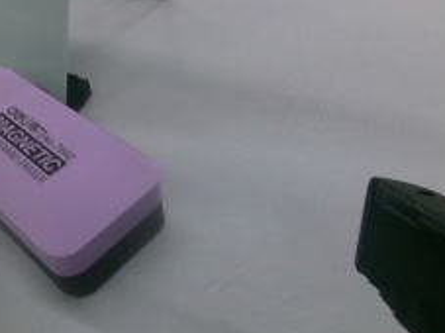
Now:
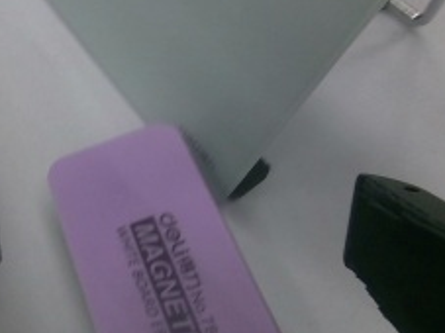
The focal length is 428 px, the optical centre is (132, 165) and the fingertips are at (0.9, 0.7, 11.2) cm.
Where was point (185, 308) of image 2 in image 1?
[39, 146]
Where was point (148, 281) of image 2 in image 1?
[7, 143]
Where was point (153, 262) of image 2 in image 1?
[8, 133]
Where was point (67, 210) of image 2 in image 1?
out of view
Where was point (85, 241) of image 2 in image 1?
out of view
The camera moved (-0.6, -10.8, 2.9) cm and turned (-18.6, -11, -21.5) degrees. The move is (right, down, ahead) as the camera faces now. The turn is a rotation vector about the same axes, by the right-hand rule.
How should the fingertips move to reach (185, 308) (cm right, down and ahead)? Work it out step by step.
In image 1: (39, 146)
Lens distortion: small
With the camera's turn undone = (39, 146) rotated by (18.6, 11, 21.5) degrees = (159, -16)
Disparity in y = -16 - 308 = -324 px
Pixels from centre = -16 - 165 = -181 px
Depth = (focal length × move down - pixels from centre × move ahead) / disparity = (428 × (-10.8) - (-181) × 2.9) / (-324) = (-4622.4 - (-524.9)) / (-324) = -4097.5 / (-324) = 12.6 cm
Right of the camera = (x - centre x) × depth / focal length = (185 - 132) × 12.6 / 428 = 1.6 cm
Down from the camera = (y - centre y) × depth / focal length = (308 - 165) × 12.6 / 428 = 4.2 cm
Offset = (right, down, depth) - fingertips = (1.6, 4.2, 12.6) - (0.9, 0.7, 11.2) = (0.7, 3.5, 1.4) cm
Between the fingers? no
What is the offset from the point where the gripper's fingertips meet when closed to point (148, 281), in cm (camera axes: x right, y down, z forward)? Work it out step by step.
In image 1: (7, 143)
Lens distortion: small
With the camera's turn undone = (7, 143) rotated by (18.6, 11, 21.5) degrees = (129, -30)
Disparity in y = -30 - 281 = -311 px
Pixels from centre = -30 - 165 = -195 px
Depth = (focal length × move down - pixels from centre × move ahead) / disparity = (428 × (-10.8) - (-195) × 2.9) / (-311) = (-4622.4 - (-565.5)) / (-311) = -4056.9 / (-311) = 13.0 cm
Right of the camera = (x - centre x) × depth / focal length = (148 - 132) × 13.0 / 428 = 0.5 cm
Down from the camera = (y - centre y) × depth / focal length = (281 - 165) × 13.0 / 428 = 3.5 cm
Offset = (right, down, depth) - fingertips = (0.5, 3.5, 13.0) - (0.9, 0.7, 11.2) = (-0.4, 2.8, 1.8) cm
Between the fingers? no
